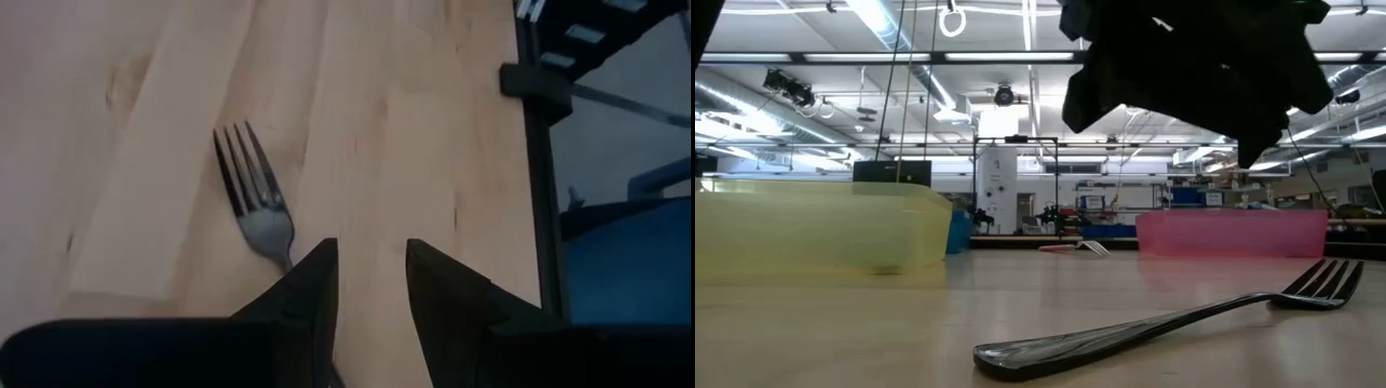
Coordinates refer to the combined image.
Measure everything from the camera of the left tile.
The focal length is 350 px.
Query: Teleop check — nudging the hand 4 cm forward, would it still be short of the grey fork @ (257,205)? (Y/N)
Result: Y
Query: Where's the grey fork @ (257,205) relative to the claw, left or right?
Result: left
